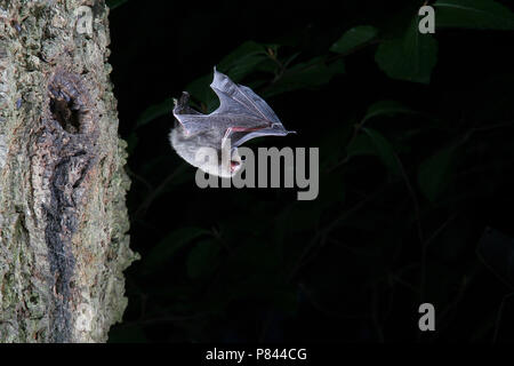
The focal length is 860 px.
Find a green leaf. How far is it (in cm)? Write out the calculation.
Location: (306, 76)
Edges: (263, 93), (343, 63)
Size in the image = √((343 - 263)² + (93 - 63)²) = 85 px
True size ≈ 6.9 cm
Depth = focal length · true size / size in the image = 860 · 6.9 / 85 = 69.8 cm
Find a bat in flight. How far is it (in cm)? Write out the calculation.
Location: (223, 126)
Edges: (174, 148), (268, 105)
Size in the image = √((268 - 174)² + (148 - 105)²) = 103 px
True size ≈ 7.6 cm
Depth = focal length · true size / size in the image = 860 · 7.6 / 103 = 63.5 cm
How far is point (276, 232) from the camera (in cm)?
90.1
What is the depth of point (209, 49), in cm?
84.5
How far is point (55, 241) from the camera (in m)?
0.588
